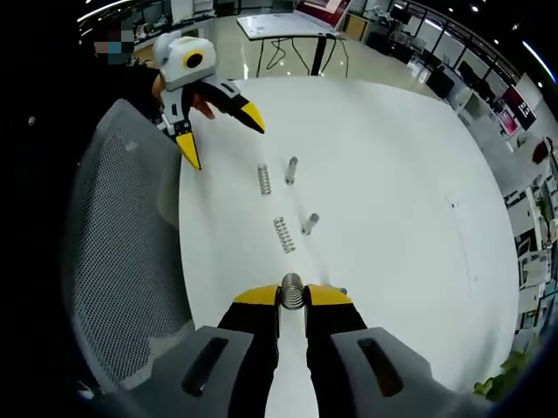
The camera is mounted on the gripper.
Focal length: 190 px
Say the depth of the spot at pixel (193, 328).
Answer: 20.9 cm
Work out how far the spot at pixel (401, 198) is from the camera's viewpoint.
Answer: 31.0 cm
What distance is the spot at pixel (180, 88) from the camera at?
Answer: 17.8 cm
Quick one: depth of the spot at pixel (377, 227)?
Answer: 28.2 cm
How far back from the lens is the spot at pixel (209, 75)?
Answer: 19.3 cm
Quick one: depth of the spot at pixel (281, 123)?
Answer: 35.8 cm
